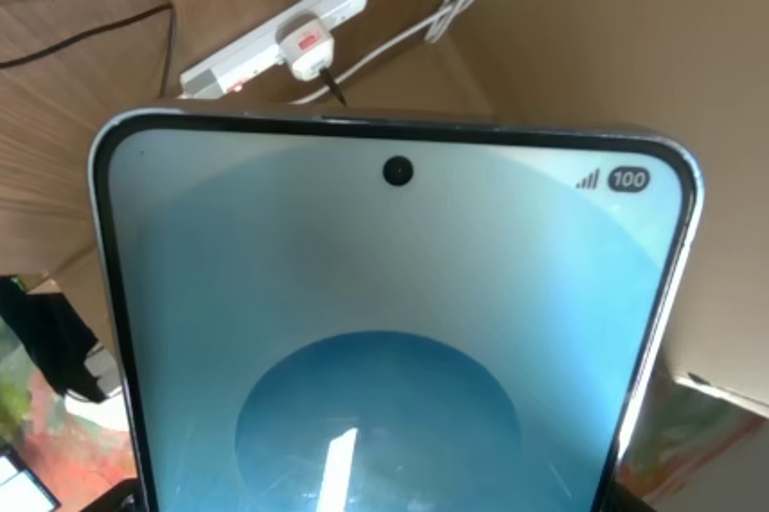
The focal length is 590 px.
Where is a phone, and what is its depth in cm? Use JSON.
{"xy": [392, 282], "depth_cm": 7.3}
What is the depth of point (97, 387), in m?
1.41
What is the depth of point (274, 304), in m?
0.07
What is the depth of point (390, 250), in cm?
7.1
